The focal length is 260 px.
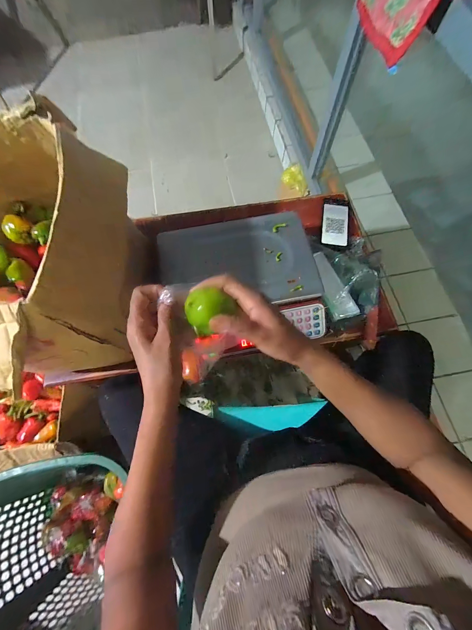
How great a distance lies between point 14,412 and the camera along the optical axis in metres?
0.697

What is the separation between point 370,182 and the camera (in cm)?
125.4

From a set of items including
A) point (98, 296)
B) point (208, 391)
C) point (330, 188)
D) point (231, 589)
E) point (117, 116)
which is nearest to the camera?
point (231, 589)

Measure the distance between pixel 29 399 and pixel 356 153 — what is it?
176.0cm

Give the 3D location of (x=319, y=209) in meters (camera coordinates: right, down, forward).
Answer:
(0.240, -0.302, 0.742)

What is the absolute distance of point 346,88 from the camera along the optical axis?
795 mm

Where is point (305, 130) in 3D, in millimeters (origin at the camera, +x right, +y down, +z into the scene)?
(339, -898, 1263)

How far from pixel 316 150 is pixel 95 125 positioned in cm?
133.2

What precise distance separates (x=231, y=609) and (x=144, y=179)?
63.49 inches

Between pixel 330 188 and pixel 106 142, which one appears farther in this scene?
pixel 106 142

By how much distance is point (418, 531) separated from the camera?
229 millimetres

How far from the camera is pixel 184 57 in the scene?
1620 millimetres

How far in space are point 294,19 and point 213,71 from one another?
57.3 centimetres

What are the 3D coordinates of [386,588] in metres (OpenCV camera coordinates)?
(0.117, 0.212, 0.201)

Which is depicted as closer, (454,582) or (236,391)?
(454,582)

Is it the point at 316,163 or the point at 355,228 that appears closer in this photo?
the point at 355,228

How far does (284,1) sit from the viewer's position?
1.601 meters

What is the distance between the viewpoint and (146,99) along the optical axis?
4.927 ft

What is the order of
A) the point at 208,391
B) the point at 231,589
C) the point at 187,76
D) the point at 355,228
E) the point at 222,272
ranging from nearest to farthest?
1. the point at 231,589
2. the point at 222,272
3. the point at 355,228
4. the point at 208,391
5. the point at 187,76

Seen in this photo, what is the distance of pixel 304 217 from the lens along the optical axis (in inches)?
28.44

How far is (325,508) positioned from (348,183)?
4.767 ft

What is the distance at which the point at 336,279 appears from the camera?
64.2cm

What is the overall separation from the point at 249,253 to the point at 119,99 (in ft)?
5.091
